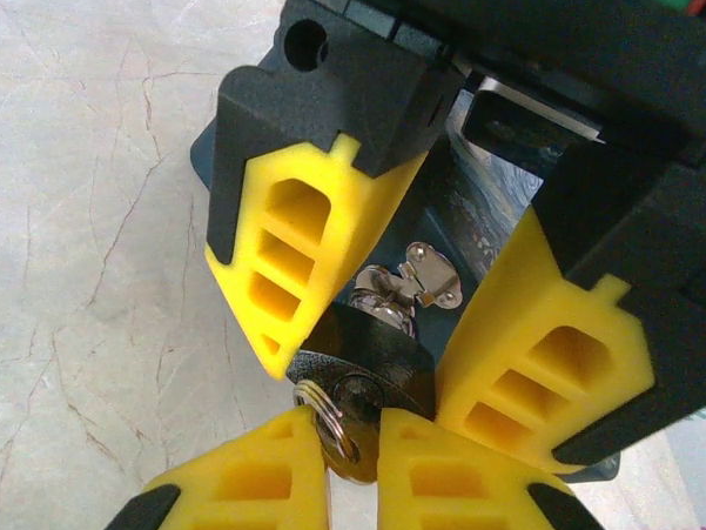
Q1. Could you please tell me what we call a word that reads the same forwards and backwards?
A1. A palindrome

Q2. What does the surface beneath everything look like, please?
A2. Pale, marble-like with brownish veins

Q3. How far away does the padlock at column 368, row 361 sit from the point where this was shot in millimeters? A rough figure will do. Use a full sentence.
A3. Looking through the camera, the padlock at column 368, row 361 is about 88 mm away.

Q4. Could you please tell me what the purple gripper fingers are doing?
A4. The gripper fingers are actually yellow, and some are closed around a key.

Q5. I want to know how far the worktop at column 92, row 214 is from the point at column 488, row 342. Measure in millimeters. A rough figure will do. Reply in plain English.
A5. Straight-line distance, the worktop at column 92, row 214 to the point at column 488, row 342: 123 mm.

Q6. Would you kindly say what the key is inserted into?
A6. A black padlock

